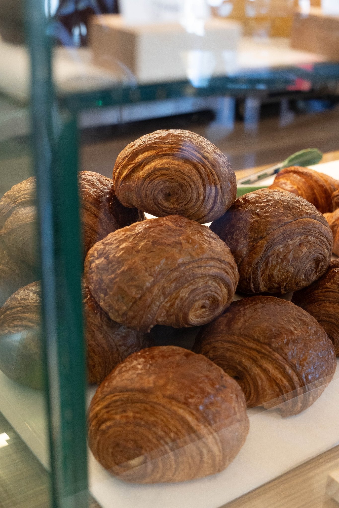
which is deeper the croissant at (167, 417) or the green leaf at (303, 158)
The green leaf lies farther out.
